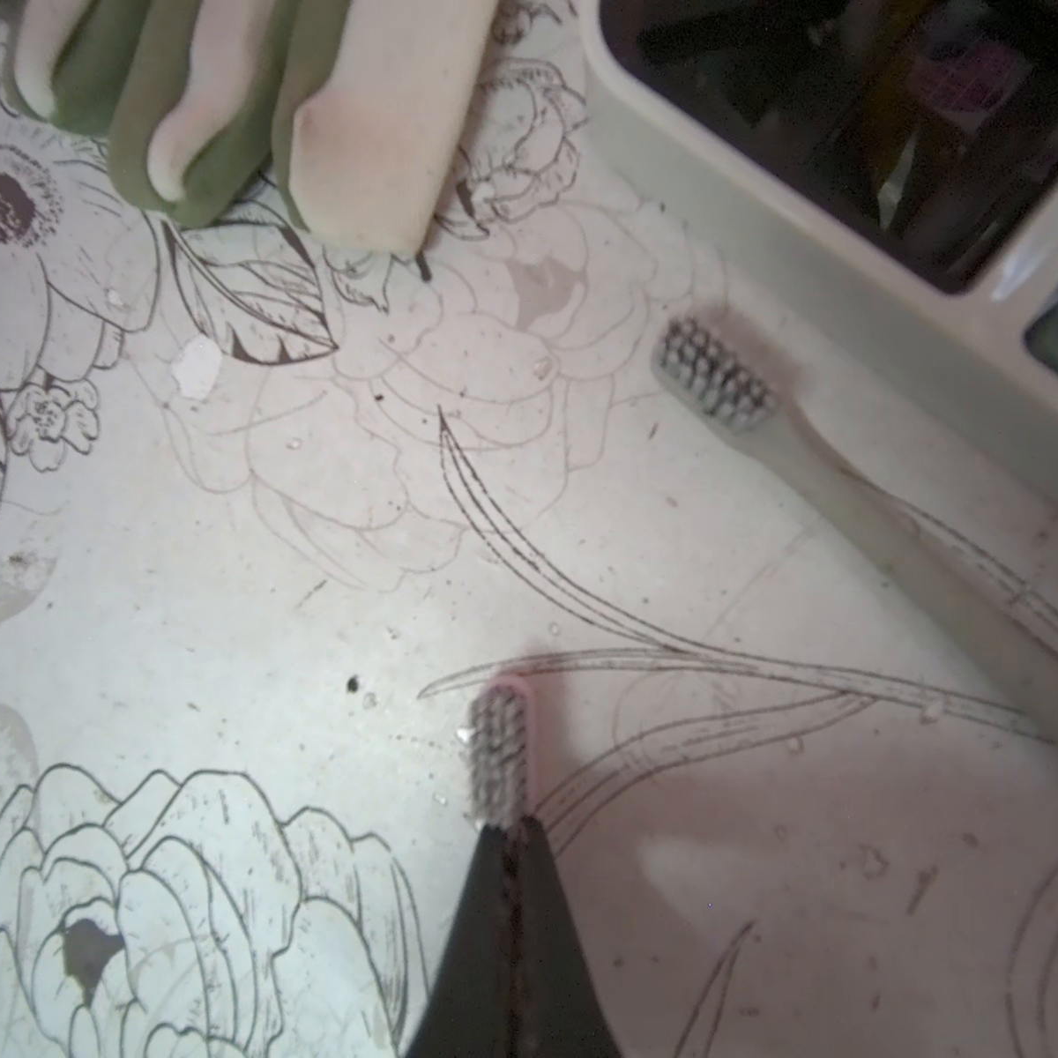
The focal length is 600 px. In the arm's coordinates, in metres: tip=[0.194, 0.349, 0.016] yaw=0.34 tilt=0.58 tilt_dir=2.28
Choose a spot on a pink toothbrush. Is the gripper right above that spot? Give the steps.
Pink toothbrush: at (498, 750)
Where the gripper would land: (524, 835)
Offset right in the image ≈ -0.004 m
Offset up in the image ≈ 0.014 m
Image right, in the arm's axes = (cos(yaw), sin(yaw)) = (cos(0.34), sin(0.34)) = (0.943, 0.333)
Image up, in the arm's axes = (-sin(yaw), cos(yaw)) = (-0.333, 0.943)
Move = offset right · image right + offset up · image up = -0.004 · (0.943, 0.333) + 0.014 · (-0.333, 0.943) = (-0.008, 0.012) m
New position = tip + move = (0.194, 0.349) + (-0.008, 0.012) = (0.186, 0.361) m
Length of the move = √((-0.008)² + 0.012²) = 0.014 m
Lined up (within 0.02 m)? 0.014 < 0.02, so yes
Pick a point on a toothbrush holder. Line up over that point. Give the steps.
Toothbrush holder: at (1005, 384)
Where the gripper would land: (524, 835)
Offset right in the image ≈ 0.067 m
Offset up in the image ≈ 0.066 m
Image right, in the arm's axes = (cos(yaw), sin(yaw)) = (cos(0.34), sin(0.34)) = (0.943, 0.333)
Image up, in the arm's axes = (-sin(yaw), cos(yaw)) = (-0.333, 0.943)
Move = offset right · image right + offset up · image up = 0.067 · (0.943, 0.333) + 0.066 · (-0.333, 0.943) = (0.041, 0.085) m
New position = tip + move = (0.194, 0.349) + (0.041, 0.085) = (0.235, 0.434) m
Length of the move = √(0.041² + 0.085²) = 0.094 m
Already lined up (within 0.02 m)? 0.094 ≥ 0.02, so no
